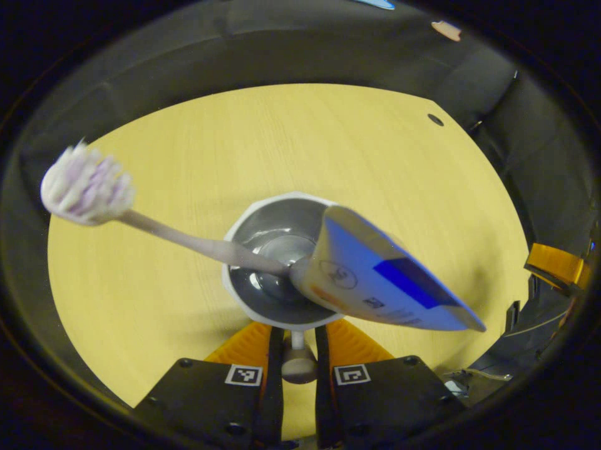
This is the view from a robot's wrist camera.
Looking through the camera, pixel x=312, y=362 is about 8.0 cm away.
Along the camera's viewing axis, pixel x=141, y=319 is 18.8 cm out.
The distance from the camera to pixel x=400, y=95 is 44.2 cm.
